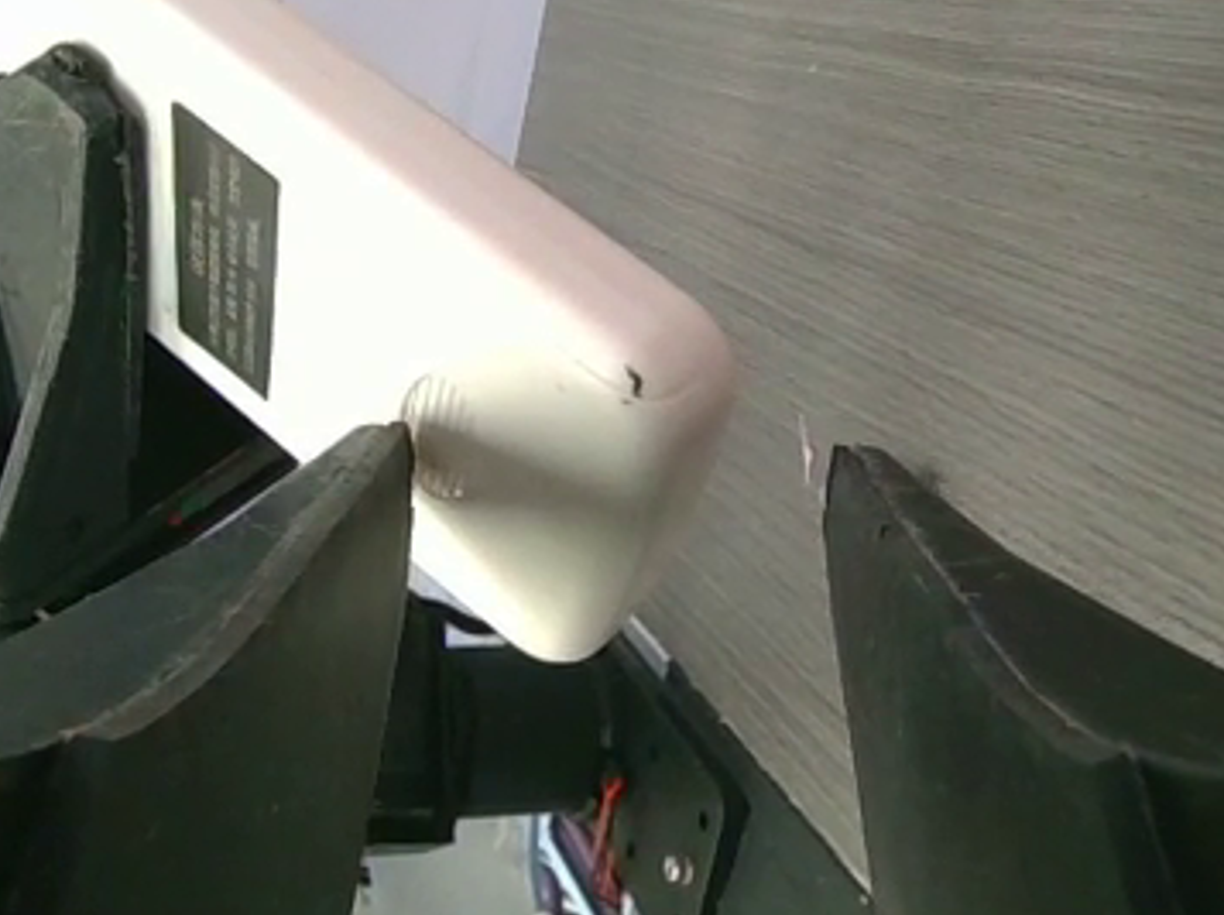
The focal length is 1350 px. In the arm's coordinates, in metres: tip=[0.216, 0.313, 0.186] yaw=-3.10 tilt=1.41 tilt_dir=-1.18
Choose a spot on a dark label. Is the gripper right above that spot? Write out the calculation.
Dark label: at (228, 193)
Where the gripper would land: (614, 466)
Gap right in the picture ≈ -0.007 m
Gap up in the picture ≈ 0.027 m
Picture right, in the arm's axes = (cos(yaw), sin(yaw)) = (cos(-3.10), sin(-3.10)) = (-0.999, -0.042)
Picture up, in the arm's axes = (-sin(yaw), cos(yaw)) = (0.042, -0.999)
Move = gap right × picture right + gap up × picture up = -0.007 × (-0.999, -0.042) + 0.027 × (0.042, -0.999) = (0.008, -0.027) m
New position = tip + move = (0.216, 0.313) + (0.008, -0.027) = (0.224, 0.286) m
Distance to move = √(0.008² + (-0.027)²) = 0.028 m
Lined up (within 0.02 m)? 0.028 ≥ 0.02, so no
